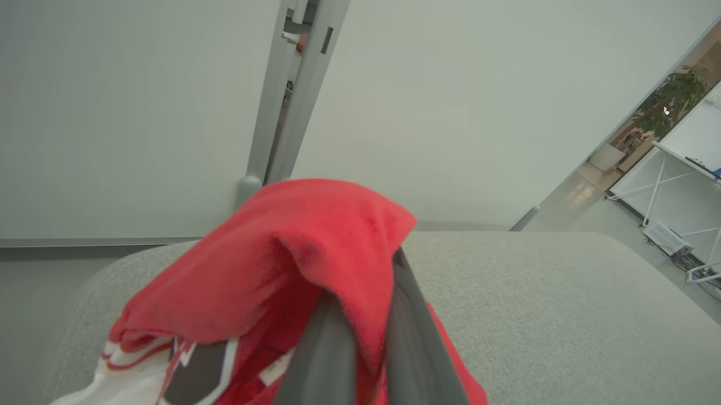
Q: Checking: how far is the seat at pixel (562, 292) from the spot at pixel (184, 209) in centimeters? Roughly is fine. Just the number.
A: 60
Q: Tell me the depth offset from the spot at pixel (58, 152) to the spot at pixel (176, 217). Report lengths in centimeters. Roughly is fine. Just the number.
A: 14
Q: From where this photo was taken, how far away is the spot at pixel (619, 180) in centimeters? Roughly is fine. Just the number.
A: 287
